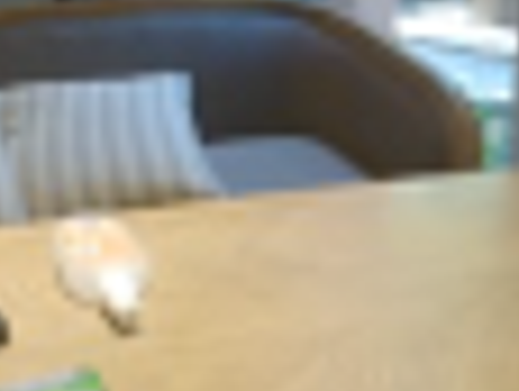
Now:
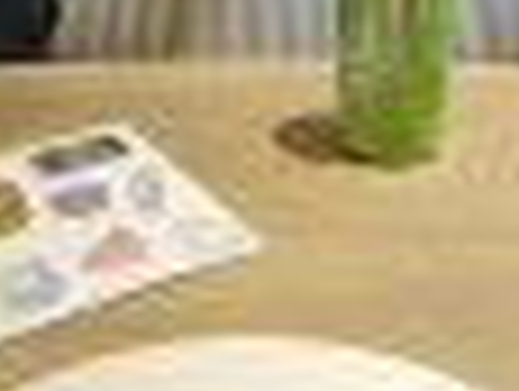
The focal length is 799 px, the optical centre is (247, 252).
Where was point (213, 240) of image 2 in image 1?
out of view
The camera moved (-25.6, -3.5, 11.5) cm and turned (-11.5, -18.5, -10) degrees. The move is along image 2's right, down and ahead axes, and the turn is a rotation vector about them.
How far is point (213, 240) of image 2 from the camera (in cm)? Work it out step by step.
In image 1: out of view, so can't triangulate
Depth by eye ≈ 34.9 cm
